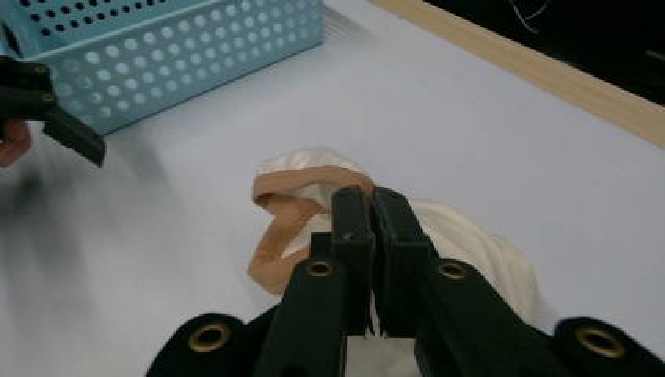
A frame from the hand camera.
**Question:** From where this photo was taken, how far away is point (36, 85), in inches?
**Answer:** 8.6 in

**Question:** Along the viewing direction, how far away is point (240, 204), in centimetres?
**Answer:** 25.6 cm

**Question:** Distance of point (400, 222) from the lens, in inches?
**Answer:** 3.3 in

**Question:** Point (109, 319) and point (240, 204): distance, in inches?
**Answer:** 4.2 in

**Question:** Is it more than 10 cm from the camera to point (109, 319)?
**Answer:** yes

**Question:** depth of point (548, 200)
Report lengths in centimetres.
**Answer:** 24.8 cm

